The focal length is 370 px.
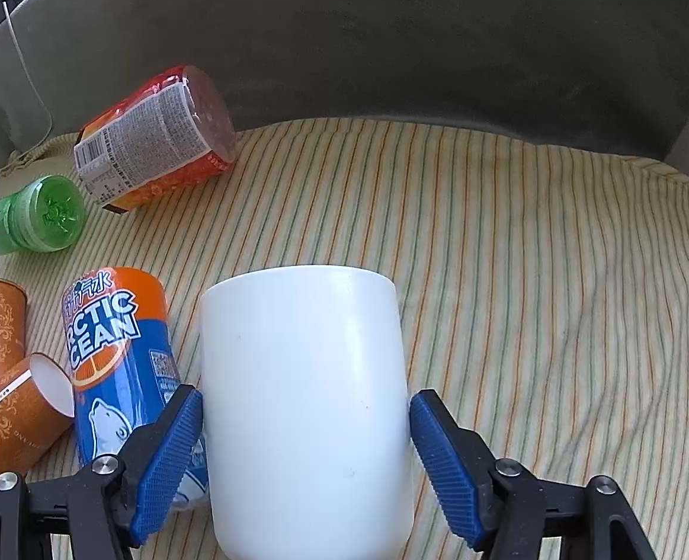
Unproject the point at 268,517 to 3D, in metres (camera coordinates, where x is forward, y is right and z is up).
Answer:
(0.080, -0.019, -0.063)

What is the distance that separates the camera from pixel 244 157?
249mm

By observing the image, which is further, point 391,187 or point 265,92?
point 265,92

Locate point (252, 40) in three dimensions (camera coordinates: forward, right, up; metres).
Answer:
(0.231, -0.065, 0.186)

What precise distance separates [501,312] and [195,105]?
0.21 m

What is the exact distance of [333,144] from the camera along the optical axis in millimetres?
242

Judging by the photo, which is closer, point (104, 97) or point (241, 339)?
point (241, 339)

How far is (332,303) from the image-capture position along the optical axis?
0.336 ft

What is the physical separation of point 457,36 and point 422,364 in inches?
8.49

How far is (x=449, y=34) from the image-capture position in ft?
0.67

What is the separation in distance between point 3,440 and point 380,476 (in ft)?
0.75

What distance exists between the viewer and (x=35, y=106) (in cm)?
29.3

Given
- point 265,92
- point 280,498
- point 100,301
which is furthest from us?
point 265,92

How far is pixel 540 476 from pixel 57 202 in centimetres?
37.9

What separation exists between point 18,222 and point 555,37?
1.388 feet

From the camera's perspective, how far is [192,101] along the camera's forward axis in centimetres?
18.6

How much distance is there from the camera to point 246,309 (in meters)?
0.10

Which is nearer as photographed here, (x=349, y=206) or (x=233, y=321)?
(x=233, y=321)

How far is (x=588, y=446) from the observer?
140 mm

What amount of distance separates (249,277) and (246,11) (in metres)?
0.23

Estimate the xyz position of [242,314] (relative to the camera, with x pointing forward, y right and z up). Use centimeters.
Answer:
(10.1, -2.9, -1.0)

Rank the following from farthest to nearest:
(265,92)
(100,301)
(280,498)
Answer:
(265,92)
(100,301)
(280,498)

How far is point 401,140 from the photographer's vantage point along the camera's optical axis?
0.763 ft
